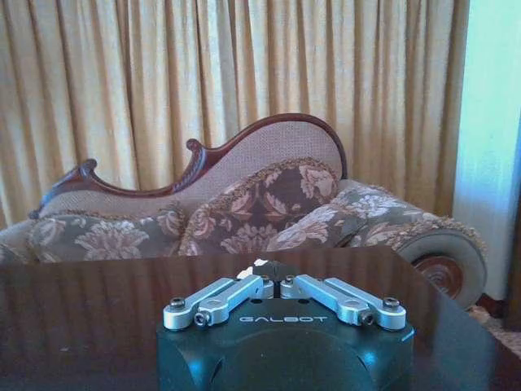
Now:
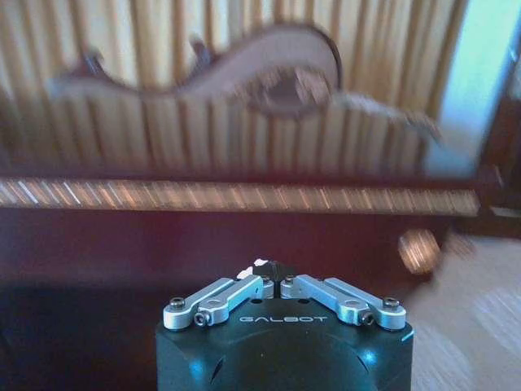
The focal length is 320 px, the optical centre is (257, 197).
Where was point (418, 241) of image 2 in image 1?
out of view
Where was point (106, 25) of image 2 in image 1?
[104, 130]
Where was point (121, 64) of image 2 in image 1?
[119, 165]
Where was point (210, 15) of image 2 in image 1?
[206, 112]
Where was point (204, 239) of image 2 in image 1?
out of view
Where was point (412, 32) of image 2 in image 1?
[409, 110]
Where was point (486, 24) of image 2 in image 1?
[487, 102]
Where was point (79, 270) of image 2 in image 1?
out of view
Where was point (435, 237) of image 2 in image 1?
out of view
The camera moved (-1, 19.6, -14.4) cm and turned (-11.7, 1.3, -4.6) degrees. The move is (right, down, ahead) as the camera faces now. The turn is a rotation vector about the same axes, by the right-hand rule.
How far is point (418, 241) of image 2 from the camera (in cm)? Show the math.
Match in image 1: out of view, so can't triangulate
Estimated depth ≈ 35.1 cm
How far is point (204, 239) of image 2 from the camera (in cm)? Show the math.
Match in image 1: out of view, so can't triangulate
Estimated depth ≈ 34.5 cm
